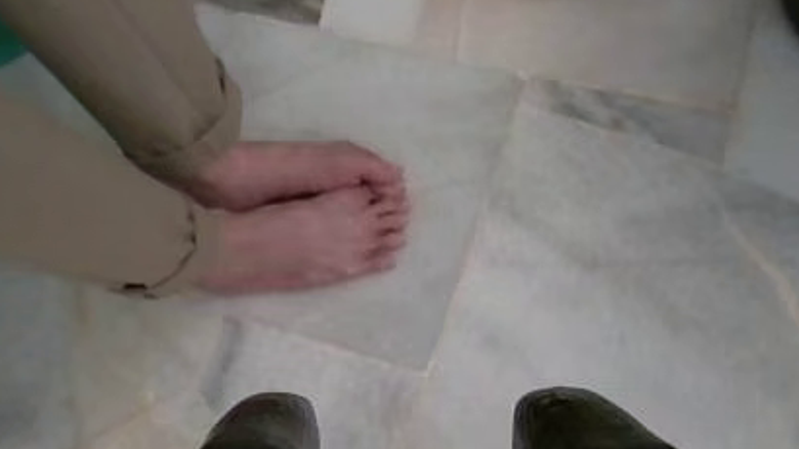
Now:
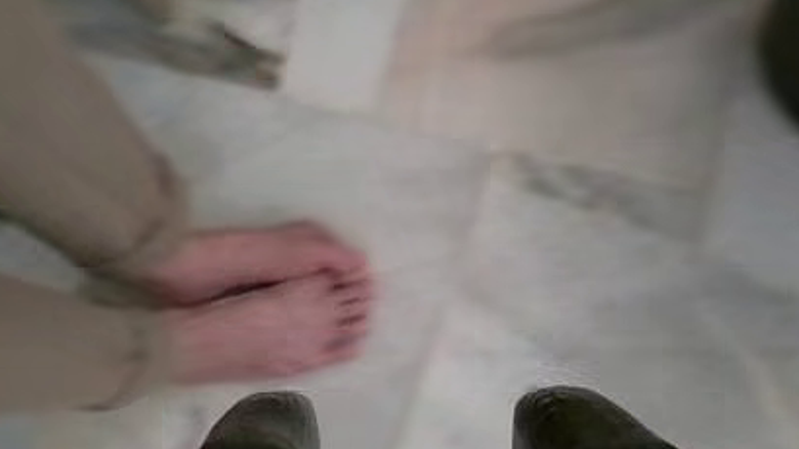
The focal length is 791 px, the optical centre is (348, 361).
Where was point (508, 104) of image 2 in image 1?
[540, 36]
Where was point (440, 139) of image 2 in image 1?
[474, 67]
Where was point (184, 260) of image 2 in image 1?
[231, 167]
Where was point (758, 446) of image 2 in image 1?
[781, 347]
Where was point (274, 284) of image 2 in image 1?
[315, 194]
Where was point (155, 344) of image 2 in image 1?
[205, 234]
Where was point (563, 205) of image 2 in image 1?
[592, 128]
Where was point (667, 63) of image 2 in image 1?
[691, 2]
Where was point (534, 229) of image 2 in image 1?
[564, 149]
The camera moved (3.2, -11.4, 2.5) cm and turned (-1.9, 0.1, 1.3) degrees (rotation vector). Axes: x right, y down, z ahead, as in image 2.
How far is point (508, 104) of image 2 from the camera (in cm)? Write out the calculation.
Same point in image 1: (540, 36)
Lens distortion: small
Without the rotation = (540, 36) rotated by (1.9, -0.1, -1.3) degrees = (533, 1)
Shift in y = 1 - 104 = -103 px
Pixels from centre = 1 - 361 = -360 px
Depth = (focal length * move down - pixels from centre * move ahead) / shift = (791 * (-11.4) - (-360) * 2.5) / (-103) = (-9017.4 - (-900)) / (-103) = -8117.4 / (-103) = 78.8 cm
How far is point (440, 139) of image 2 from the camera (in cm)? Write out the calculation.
Same point in image 1: (474, 67)
Lens distortion: small
Without the rotation = (474, 67) rotated by (1.9, -0.1, -1.3) degrees = (467, 34)
Shift in y = 34 - 139 = -105 px
Pixels from centre = 34 - 361 = -327 px
Depth = (focal length * move down - pixels from centre * move ahead) / shift = (791 * (-11.4) - (-327) * 2.5) / (-105) = (-9017.4 - (-817.5)) / (-105) = -8199.9 / (-105) = 78.1 cm
